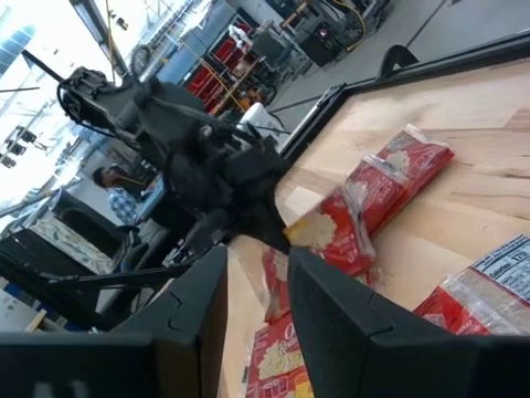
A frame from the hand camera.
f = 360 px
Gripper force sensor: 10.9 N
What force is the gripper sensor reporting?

10.9 N

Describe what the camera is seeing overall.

A wooden tabletop with a dark raised edge holds several shiny packets, and dark gripper fingers reach in from the bottom of the view. Another dark robot arm extends over the table towards the packets. Behind it is a cluttered workshop or lab with equipment and a person in the background.

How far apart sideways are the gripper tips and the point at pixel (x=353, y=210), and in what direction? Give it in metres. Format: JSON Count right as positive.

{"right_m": 0.140}

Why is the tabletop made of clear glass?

The tabletop isn't clear glass; it has a light wood surface.

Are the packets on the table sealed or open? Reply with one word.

Sealed

